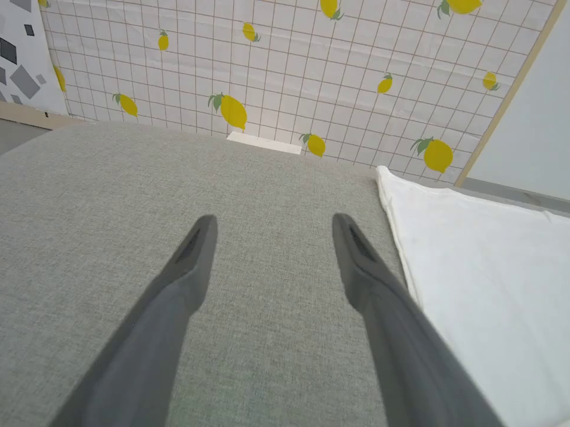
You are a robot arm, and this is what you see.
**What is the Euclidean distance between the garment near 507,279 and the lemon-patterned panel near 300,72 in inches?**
27.0 in

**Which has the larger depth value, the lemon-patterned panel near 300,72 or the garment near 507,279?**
the lemon-patterned panel

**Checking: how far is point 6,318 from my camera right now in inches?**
5.9 in

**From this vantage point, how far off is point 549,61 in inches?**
31.5 in

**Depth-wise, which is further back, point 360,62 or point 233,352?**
point 360,62

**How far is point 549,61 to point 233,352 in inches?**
43.5 in

